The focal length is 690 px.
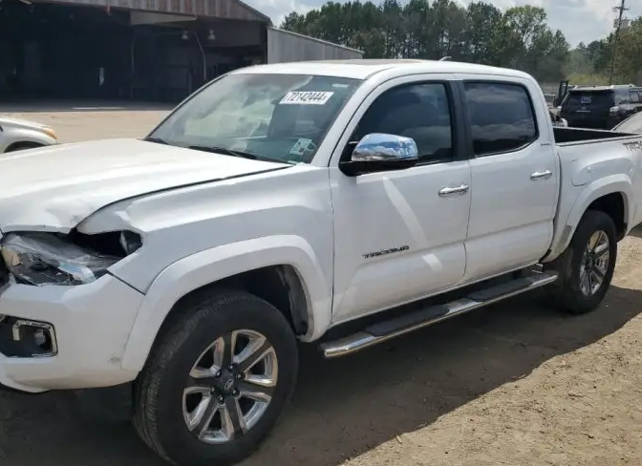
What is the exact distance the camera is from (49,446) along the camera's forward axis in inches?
136

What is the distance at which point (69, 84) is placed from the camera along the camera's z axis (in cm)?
4426

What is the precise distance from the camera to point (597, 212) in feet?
18.7

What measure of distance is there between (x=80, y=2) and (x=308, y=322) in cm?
2681

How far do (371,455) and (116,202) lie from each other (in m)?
1.83

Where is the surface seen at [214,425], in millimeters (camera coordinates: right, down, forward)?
(-519, 938, 3329)

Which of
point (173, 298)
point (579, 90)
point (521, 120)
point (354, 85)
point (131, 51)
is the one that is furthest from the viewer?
point (131, 51)

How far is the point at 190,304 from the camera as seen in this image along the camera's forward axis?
10.2 feet

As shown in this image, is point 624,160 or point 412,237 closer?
point 412,237

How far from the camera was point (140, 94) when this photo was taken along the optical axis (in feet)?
140

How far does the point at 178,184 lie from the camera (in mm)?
3078

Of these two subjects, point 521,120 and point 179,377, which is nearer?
point 179,377

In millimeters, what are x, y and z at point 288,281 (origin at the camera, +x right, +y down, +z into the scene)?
(-162, 243, 3469)

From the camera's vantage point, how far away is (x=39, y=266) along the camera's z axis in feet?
9.14

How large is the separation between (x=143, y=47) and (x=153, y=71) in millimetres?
1691

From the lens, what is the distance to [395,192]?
3848mm

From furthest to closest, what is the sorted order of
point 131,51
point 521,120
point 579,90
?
1. point 131,51
2. point 579,90
3. point 521,120

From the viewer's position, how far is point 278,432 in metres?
3.70

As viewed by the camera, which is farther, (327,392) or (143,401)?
(327,392)

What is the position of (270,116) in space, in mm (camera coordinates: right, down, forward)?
(-289, -666, 3972)

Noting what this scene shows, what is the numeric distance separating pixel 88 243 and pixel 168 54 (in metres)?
40.8

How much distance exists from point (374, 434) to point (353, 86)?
1.93 metres

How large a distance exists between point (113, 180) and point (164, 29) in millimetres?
38834
